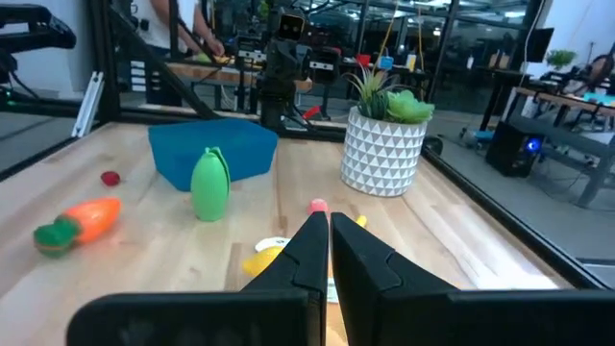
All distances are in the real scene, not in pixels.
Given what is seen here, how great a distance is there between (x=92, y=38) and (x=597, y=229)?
3.122 metres

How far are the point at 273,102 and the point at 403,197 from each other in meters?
0.364

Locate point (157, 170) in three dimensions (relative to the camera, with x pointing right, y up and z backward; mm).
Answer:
(-240, 1, -504)

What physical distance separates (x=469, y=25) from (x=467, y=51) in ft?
1.158

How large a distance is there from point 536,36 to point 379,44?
77.44 inches

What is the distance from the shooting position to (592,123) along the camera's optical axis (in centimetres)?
312.9

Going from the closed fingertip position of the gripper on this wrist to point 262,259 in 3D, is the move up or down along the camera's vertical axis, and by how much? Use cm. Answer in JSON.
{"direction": "down", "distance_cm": 6.4}

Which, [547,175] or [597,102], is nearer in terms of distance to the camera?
[597,102]

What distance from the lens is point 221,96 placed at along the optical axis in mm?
2887

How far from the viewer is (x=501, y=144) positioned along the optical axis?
10.354ft

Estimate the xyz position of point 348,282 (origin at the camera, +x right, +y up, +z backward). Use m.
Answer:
(0.012, -0.030, -0.084)

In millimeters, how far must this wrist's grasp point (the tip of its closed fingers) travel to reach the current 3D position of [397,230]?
348

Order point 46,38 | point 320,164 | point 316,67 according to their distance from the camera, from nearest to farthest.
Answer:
1. point 316,67
2. point 320,164
3. point 46,38

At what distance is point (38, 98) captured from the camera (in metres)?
0.702

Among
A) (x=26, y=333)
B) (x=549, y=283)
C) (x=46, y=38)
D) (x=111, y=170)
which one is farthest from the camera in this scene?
(x=46, y=38)

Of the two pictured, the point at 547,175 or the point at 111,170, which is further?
the point at 547,175

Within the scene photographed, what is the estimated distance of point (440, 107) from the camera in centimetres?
495.5

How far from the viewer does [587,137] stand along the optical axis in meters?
2.772

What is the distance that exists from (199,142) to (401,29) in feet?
15.605

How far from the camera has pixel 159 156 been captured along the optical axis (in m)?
0.475

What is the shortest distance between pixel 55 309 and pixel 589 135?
4011 millimetres

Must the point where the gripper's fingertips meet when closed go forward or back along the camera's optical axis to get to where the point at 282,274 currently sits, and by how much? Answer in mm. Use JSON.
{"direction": "back", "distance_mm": 45}

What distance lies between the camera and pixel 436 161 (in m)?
0.690

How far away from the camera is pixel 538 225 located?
2.206 m

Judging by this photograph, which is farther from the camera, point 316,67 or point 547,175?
point 547,175

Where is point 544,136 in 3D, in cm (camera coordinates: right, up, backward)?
(227.8, 32.6, -294.4)

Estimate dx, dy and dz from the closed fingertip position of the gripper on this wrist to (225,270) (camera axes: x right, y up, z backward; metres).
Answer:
(-0.093, -0.084, -0.212)
